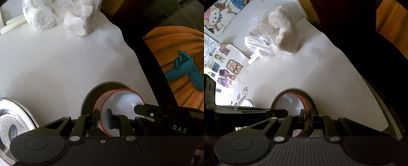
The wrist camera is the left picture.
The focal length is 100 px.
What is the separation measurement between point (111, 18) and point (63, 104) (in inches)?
13.12

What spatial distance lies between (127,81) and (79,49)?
154 mm

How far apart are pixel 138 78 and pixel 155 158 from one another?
26.1 cm

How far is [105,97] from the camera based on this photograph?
15.1 centimetres

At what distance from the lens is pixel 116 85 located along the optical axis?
0.173 m

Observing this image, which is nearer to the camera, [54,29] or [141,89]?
[54,29]

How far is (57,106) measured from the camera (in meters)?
0.179

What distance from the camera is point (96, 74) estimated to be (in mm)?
226

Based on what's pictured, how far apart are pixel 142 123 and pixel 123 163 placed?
0.165 ft

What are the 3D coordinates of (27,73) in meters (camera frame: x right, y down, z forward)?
(-0.170, -0.032, 0.162)

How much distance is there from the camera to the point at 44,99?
0.171m

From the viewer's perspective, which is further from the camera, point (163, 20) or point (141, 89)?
point (163, 20)

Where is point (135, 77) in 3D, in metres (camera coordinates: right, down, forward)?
(0.096, -0.030, 0.271)

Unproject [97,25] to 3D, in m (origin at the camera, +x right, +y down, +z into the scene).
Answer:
(-0.019, -0.197, 0.254)

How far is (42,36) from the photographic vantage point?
0.186 metres

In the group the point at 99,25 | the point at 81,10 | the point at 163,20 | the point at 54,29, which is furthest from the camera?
the point at 163,20

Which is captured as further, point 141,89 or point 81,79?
point 141,89

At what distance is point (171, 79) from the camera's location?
46.0 centimetres

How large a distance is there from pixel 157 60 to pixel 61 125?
1.891 ft

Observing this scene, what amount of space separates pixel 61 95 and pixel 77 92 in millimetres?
36

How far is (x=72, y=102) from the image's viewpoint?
7.60 inches

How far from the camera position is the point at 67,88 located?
0.637 feet

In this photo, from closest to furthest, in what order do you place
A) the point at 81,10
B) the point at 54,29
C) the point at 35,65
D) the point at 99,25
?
the point at 81,10 < the point at 35,65 < the point at 54,29 < the point at 99,25
